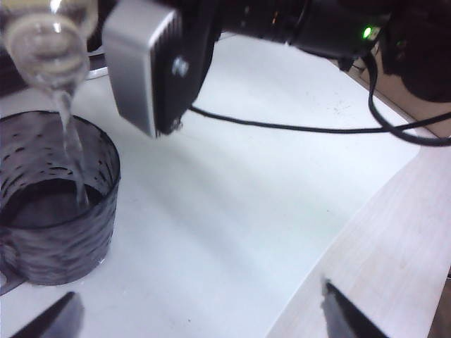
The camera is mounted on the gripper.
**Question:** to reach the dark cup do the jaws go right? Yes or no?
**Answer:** No

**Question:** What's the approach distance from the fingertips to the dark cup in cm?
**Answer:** 7.2

